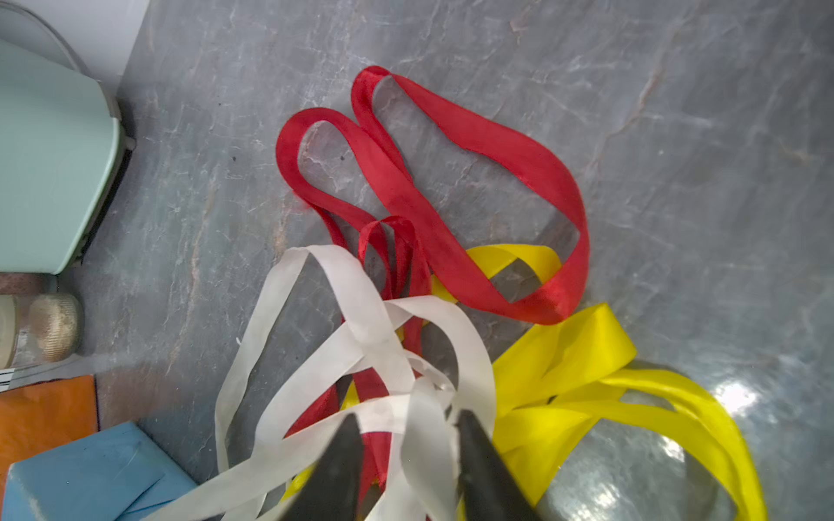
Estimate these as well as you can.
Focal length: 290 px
the red ribbon at (470,133) left/right of gripper: right
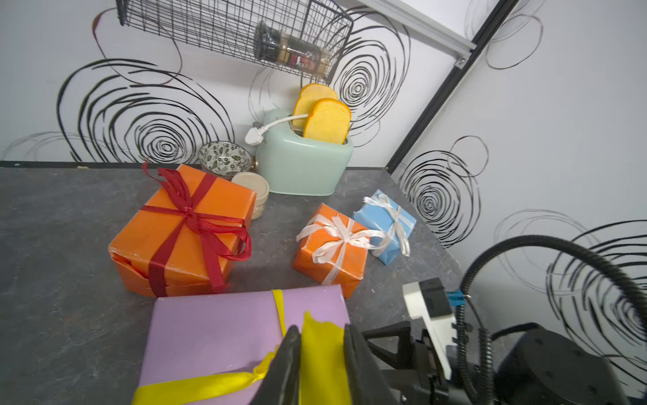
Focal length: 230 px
the white bow left/right of gripper: right
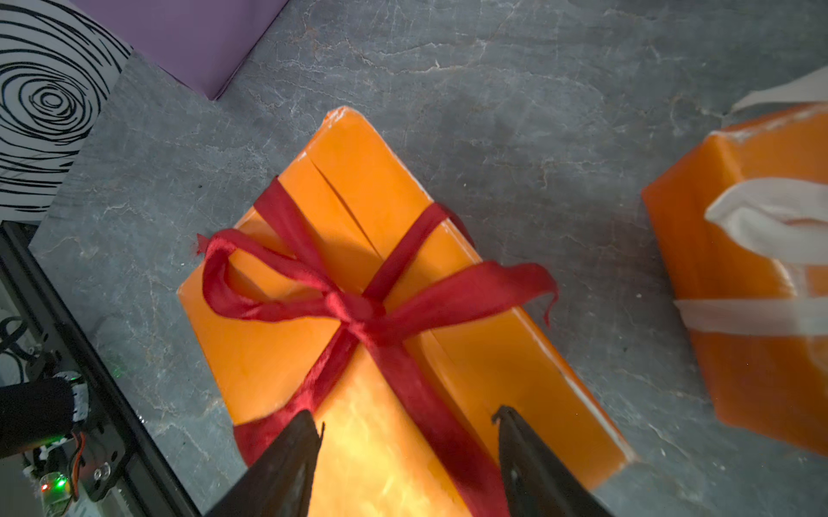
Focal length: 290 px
the red bow at (352,308) left/right of gripper: left
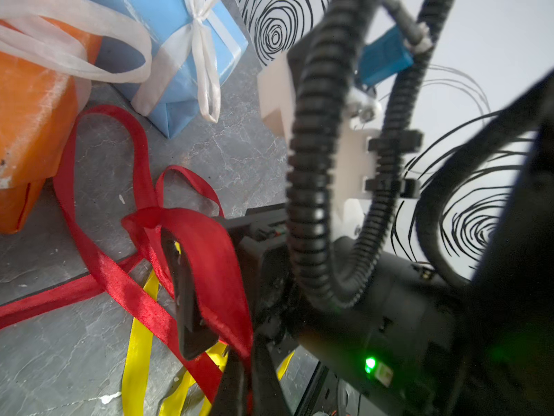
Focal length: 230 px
the dark red ribbon at (118,281) left/right of gripper: left
